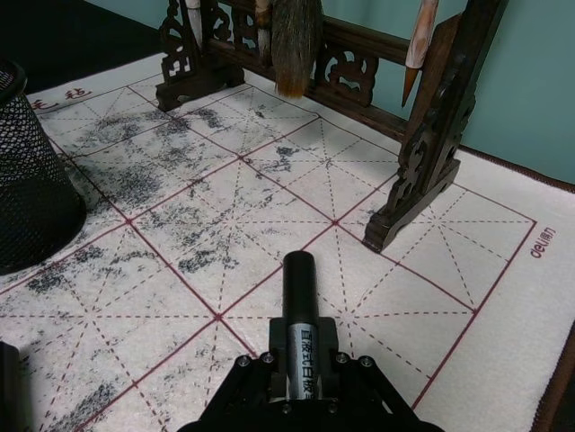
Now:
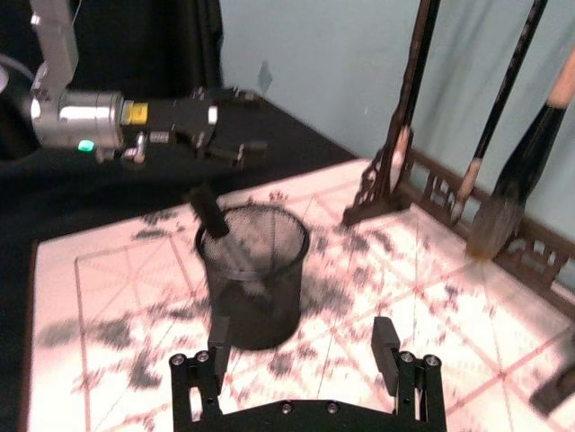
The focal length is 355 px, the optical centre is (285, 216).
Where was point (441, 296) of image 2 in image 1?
[272, 158]
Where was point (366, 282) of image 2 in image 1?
[179, 161]
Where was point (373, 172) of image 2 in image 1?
[173, 29]
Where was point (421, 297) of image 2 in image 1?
[248, 164]
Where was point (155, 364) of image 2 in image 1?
out of view
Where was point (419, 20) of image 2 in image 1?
out of view
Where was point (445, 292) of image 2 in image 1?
[277, 154]
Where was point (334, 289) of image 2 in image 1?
[138, 176]
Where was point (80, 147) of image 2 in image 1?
out of view
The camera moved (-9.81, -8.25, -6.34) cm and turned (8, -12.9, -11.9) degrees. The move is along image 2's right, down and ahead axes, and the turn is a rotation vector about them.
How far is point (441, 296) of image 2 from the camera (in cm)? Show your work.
Match in image 1: (272, 158)
Lens distortion: small
With the camera's turn undone = (272, 158) rotated by (-8, 12.9, 11.9) degrees = (359, 214)
Parallax in x = 359 − 441 = -82 px
Pixels from centre = 359 − 285 = 74 px
Depth = (focal length × move right − pixels from centre × move ahead) ÷ parallax = (355 × (-9.81) − 74 × (-6.34)) ÷ (-82) = (-3482.55 − (-469.16)) ÷ (-82) = -3013.39 ÷ (-82) = 36.7 cm
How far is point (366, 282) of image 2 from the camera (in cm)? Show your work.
Match in image 1: (179, 161)
Lens distortion: small
With the camera's turn undone = (179, 161) rotated by (-8, 12.9, 11.9) degrees = (270, 200)
Parallax in x = 270 − 366 = -96 px
Pixels from centre = 270 − 285 = -15 px
Depth = (focal length × move right − pixels from centre × move ahead) ÷ parallax = (355 × (-9.81) − (-15) × (-6.34)) ÷ (-96) = (-3482.55 − 95.1) ÷ (-96) = -3577.65 ÷ (-96) = 37.3 cm
